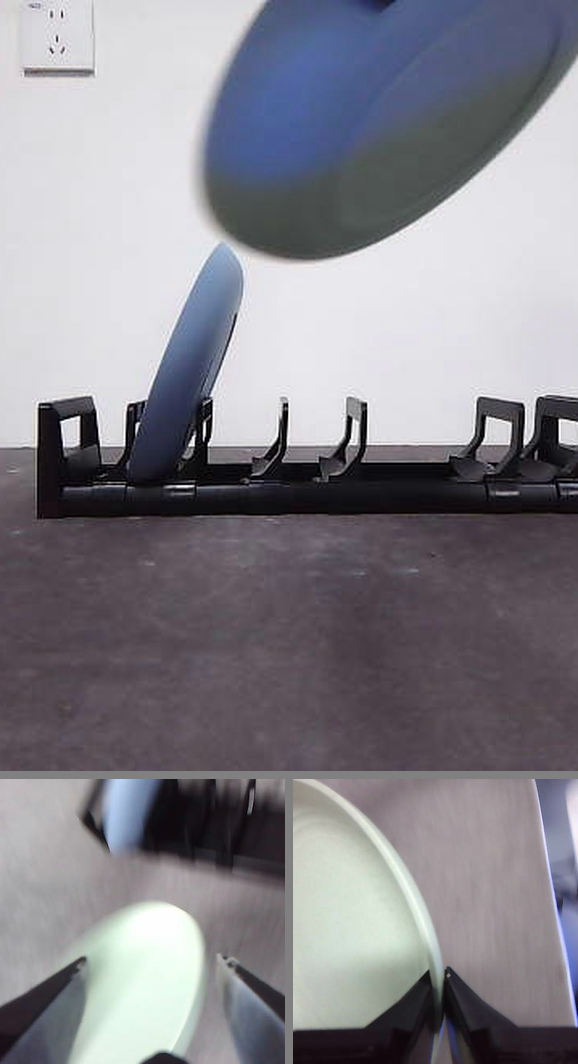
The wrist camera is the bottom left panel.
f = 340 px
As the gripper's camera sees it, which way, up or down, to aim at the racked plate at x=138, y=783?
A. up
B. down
A. up
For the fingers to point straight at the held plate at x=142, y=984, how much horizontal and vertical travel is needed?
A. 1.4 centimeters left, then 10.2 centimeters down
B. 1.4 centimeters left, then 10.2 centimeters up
A. 1.4 centimeters left, then 10.2 centimeters down
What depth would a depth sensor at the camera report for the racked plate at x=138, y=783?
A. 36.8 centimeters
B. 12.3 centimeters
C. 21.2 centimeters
A. 36.8 centimeters
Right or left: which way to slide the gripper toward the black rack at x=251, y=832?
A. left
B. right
B. right
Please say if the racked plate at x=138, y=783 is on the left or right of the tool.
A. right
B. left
B. left
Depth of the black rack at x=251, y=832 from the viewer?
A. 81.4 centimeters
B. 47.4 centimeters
B. 47.4 centimeters
